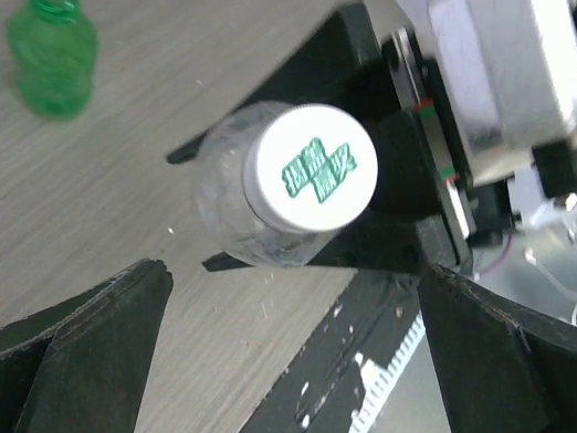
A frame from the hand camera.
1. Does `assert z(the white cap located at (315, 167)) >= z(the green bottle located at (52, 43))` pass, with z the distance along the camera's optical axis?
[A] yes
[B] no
B
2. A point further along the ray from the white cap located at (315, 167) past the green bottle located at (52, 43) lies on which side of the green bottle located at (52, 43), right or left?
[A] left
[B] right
A
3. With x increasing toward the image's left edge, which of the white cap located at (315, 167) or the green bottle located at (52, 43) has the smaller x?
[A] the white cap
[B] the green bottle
A
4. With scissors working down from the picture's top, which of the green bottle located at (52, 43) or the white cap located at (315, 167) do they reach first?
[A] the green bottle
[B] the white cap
A
